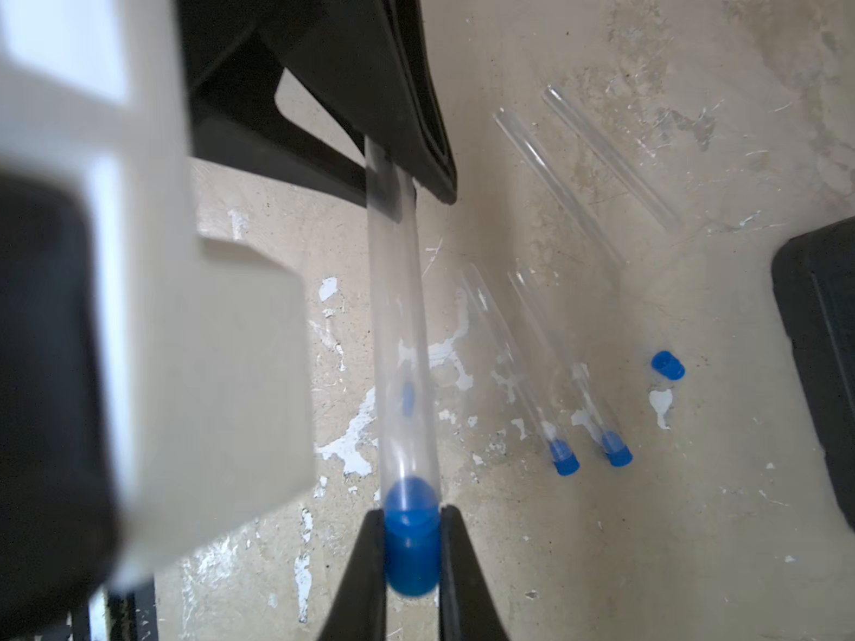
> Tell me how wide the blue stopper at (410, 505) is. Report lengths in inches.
About 0.5in across.
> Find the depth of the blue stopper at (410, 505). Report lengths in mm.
Its depth is about 83mm.
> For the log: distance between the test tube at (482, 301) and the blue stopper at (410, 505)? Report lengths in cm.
It comes to 20.9cm.
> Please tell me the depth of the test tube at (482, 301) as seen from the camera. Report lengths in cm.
27.7cm from the camera.
